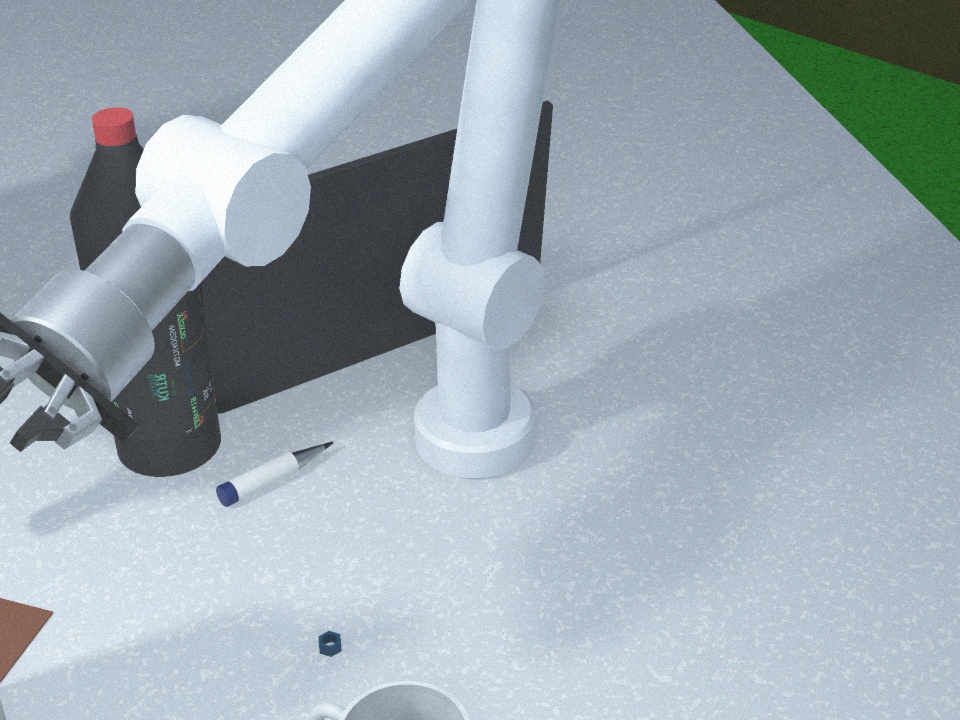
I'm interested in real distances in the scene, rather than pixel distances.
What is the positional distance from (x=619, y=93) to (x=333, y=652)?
3.017ft

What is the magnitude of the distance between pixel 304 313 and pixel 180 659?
337 millimetres

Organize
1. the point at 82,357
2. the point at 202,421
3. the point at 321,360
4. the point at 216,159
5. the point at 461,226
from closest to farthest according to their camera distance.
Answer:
1. the point at 82,357
2. the point at 216,159
3. the point at 461,226
4. the point at 202,421
5. the point at 321,360

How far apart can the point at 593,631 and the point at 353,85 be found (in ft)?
1.420

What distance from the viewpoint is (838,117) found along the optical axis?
3695 millimetres

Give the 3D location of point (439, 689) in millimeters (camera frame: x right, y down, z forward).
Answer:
(-25, 206, 965)

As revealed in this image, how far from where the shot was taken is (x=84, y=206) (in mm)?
1147

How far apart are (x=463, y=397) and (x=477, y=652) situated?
222mm

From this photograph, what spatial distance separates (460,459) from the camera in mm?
1257

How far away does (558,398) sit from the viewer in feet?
4.452

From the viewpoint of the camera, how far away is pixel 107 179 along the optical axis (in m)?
1.134

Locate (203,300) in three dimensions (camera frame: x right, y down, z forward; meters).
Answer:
(-0.225, -0.048, 1.255)

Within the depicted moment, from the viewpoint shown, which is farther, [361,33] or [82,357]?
[361,33]

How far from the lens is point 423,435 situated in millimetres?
1270

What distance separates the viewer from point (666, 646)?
1122 millimetres

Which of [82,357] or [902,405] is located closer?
[82,357]

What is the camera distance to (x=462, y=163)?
1152 mm
